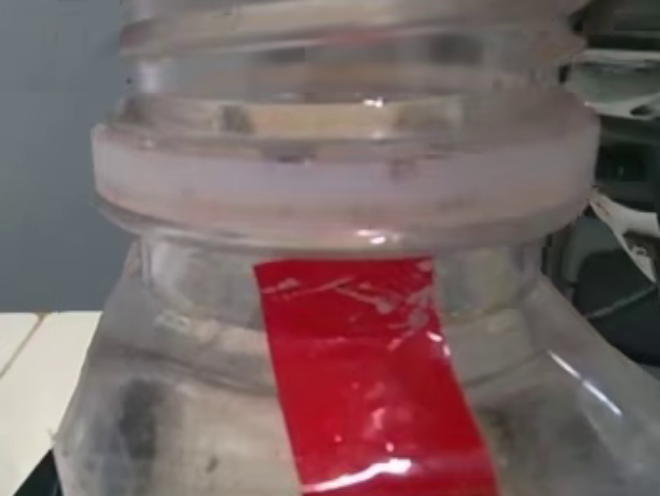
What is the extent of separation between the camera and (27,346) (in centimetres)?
52.2

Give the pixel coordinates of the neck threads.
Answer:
[346,22]

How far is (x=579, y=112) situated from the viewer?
0.069 meters

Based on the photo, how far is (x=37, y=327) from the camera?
55.2 centimetres

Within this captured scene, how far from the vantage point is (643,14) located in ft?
0.244
